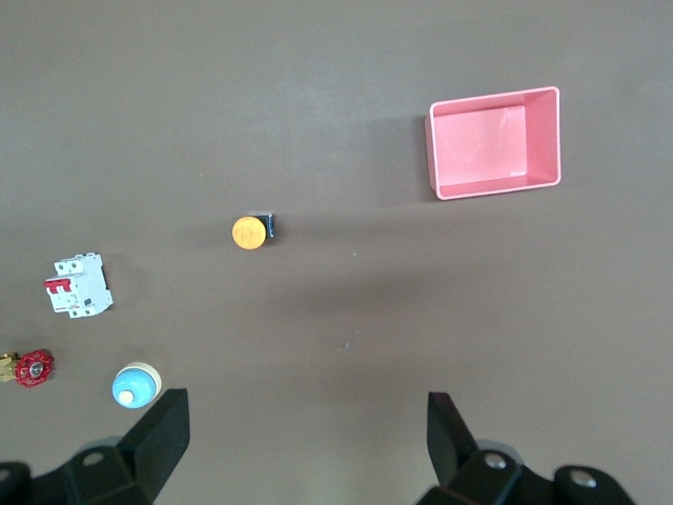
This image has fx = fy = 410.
Need the vertical delta between the gripper's pointing axis and the yellow cap in tool coordinates. Answer in cm.
Answer:
5 centimetres up
Need depth of the yellow cap from the camera. Answer in cm.
Answer:
48 centimetres
For alignment with the yellow cap, is a left correction of the hand required?
Answer:
yes
